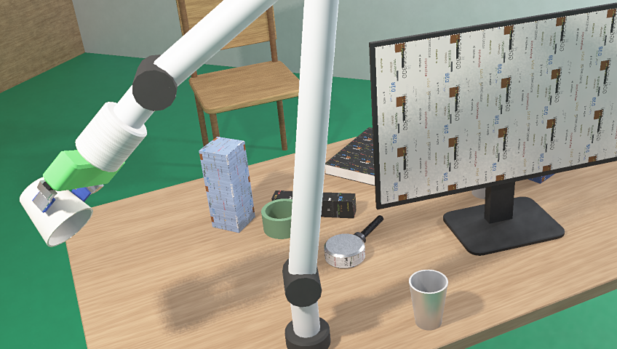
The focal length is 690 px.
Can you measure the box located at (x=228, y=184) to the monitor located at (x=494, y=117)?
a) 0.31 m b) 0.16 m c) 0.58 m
c) 0.58 m
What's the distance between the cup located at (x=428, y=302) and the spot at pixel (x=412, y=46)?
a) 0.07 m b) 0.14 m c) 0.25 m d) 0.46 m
d) 0.46 m
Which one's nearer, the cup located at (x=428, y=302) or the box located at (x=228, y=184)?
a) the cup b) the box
a) the cup
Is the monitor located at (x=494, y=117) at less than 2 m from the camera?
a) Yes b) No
a) Yes
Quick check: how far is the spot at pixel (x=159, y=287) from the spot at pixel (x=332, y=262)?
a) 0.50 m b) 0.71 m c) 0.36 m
c) 0.36 m
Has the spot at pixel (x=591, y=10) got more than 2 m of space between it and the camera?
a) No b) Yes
a) No
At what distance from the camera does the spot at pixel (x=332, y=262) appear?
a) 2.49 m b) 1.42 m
b) 1.42 m
